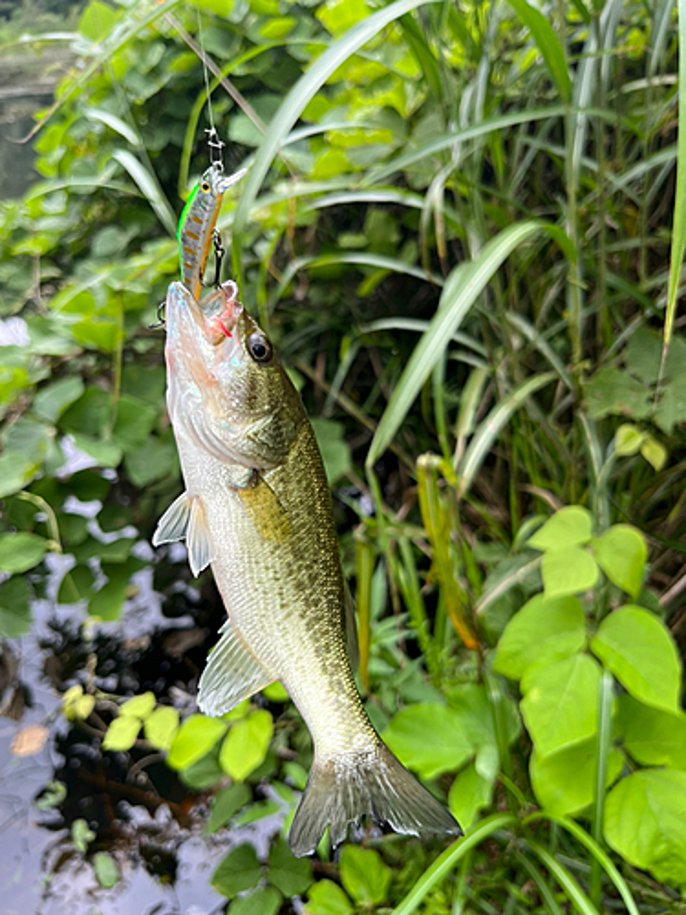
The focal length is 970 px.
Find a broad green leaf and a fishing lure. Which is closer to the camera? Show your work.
Broad green leaf: pixel (445, 328), depth ~ 57.2 cm
Fishing lure: pixel (203, 229), depth ~ 37.5 cm
Depths: 37.5 < 57.2
Closer to the camera: fishing lure
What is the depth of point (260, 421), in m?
0.452
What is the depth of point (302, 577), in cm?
44.5
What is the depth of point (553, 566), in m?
0.667
